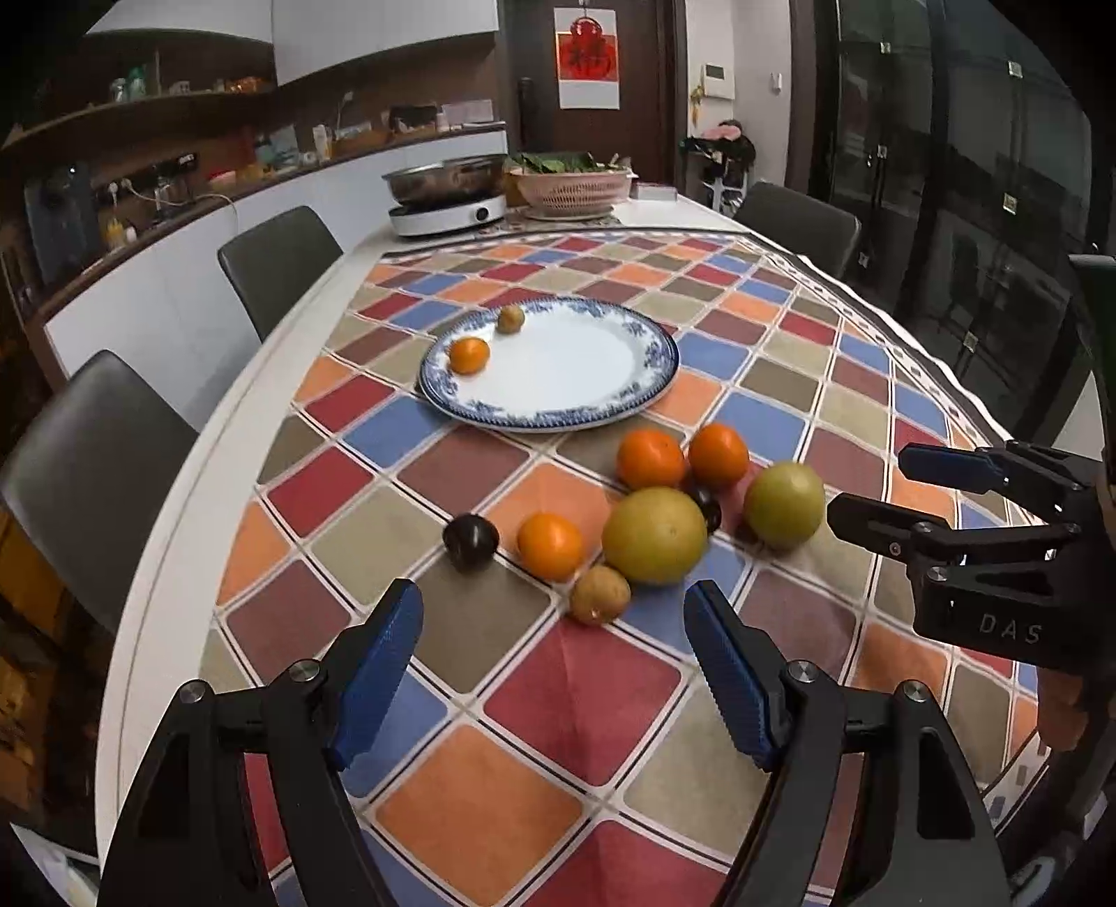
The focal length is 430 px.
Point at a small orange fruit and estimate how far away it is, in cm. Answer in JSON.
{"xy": [718, 451], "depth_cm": 23.3}
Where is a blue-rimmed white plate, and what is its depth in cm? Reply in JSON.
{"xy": [583, 363], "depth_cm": 35.2}
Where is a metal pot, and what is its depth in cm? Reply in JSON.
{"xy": [459, 181], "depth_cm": 64.5}
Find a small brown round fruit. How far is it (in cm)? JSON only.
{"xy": [602, 593], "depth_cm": 18.6}
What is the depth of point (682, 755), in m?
0.150
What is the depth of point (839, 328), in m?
0.419
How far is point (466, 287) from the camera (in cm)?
50.8
